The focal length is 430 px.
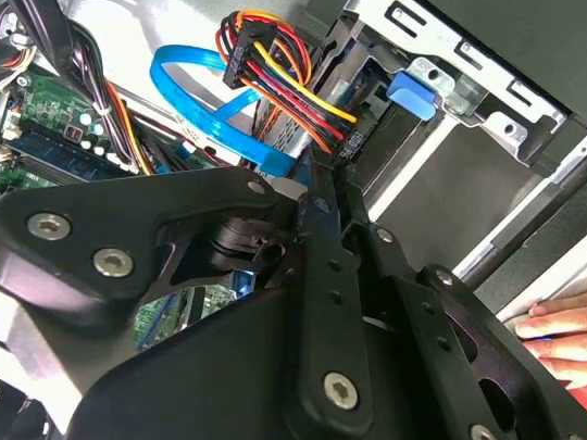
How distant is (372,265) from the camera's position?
0.384 ft

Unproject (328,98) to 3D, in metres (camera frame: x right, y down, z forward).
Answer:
(0.013, -0.044, 0.156)

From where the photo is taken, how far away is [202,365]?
0.068 m

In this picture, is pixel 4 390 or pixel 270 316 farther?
pixel 4 390

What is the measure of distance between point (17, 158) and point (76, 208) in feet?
0.860

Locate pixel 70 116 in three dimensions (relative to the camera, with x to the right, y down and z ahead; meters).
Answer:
(-0.151, -0.070, 0.288)

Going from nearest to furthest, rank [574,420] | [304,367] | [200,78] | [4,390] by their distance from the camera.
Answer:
[304,367] < [574,420] < [200,78] < [4,390]

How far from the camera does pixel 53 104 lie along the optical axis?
284 mm

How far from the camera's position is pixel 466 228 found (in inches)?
7.42

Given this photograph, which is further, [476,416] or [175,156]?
[175,156]

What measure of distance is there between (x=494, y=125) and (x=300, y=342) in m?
0.119

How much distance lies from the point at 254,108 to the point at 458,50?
0.185 meters

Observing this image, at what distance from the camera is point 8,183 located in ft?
1.023

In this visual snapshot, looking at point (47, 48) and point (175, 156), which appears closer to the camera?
point (47, 48)

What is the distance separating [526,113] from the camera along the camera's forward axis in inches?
5.43

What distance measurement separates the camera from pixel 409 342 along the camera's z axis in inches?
3.45

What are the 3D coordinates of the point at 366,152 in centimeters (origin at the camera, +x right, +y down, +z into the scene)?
(2.8, -2.5, 16.1)

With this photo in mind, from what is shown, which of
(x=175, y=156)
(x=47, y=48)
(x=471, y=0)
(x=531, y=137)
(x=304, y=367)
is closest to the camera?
(x=304, y=367)

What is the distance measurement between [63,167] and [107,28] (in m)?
0.095

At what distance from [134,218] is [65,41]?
13.4 centimetres

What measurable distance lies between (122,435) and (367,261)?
80 millimetres

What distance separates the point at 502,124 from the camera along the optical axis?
5.92 inches

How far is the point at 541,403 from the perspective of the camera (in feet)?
0.294
